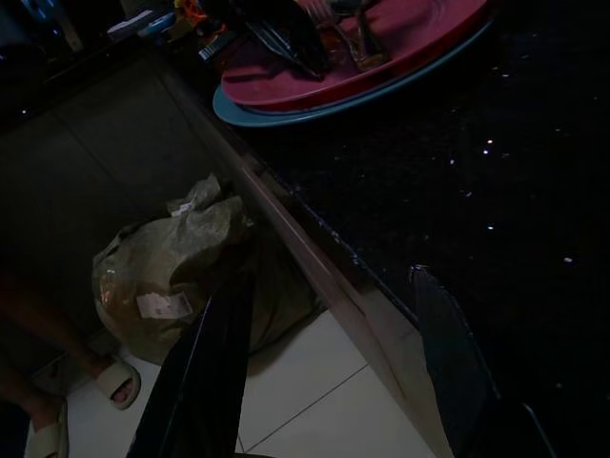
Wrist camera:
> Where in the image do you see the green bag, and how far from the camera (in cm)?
x=182, y=258, 88.0 cm
